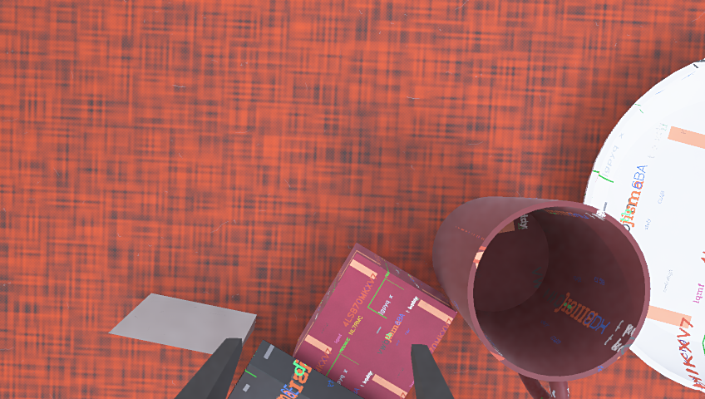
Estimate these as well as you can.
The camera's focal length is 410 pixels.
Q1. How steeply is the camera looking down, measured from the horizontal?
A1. approximately 87°

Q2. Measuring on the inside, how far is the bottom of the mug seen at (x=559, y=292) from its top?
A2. approximately 0.104 m

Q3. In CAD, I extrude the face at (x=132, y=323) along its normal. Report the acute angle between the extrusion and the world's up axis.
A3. approximately 77°

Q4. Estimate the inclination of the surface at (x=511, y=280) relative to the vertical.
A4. approximately 90°

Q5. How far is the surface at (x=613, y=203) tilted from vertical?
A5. approximately 90°

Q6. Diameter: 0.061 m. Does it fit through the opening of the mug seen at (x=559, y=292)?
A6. yes

